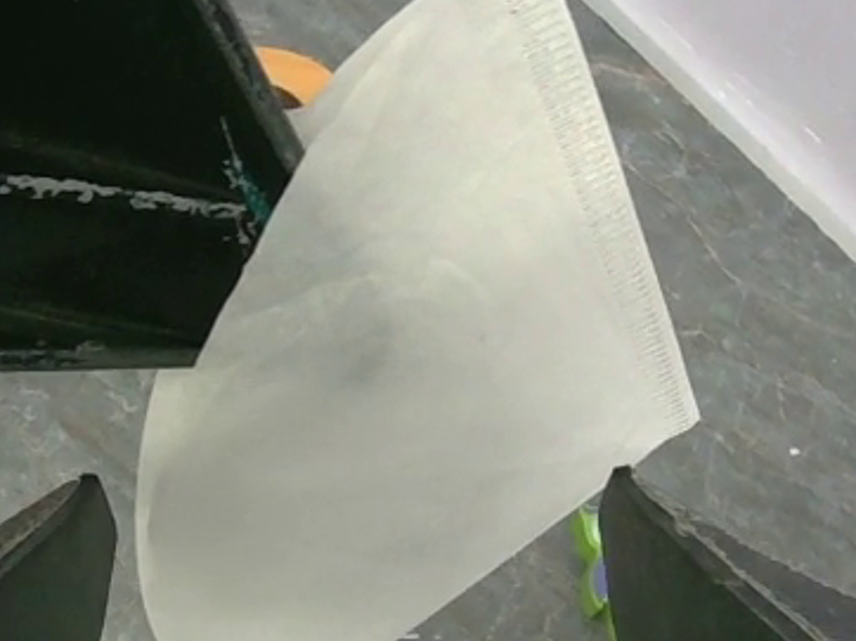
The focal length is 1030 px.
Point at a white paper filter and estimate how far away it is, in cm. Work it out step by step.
Location: (424, 391)
Endpoints: (142, 573), (616, 156)
Size in the image = sqrt((616 - 142)^2 + (573 - 156)^2) = 631 px
Actual size ≈ 9.9 cm
Depth = focal length * actual size / size in the image = 1030 * 9.9 / 631 = 16.2 cm
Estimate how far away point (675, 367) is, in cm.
18.4
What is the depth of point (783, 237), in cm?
61.0
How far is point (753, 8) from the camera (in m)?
0.62
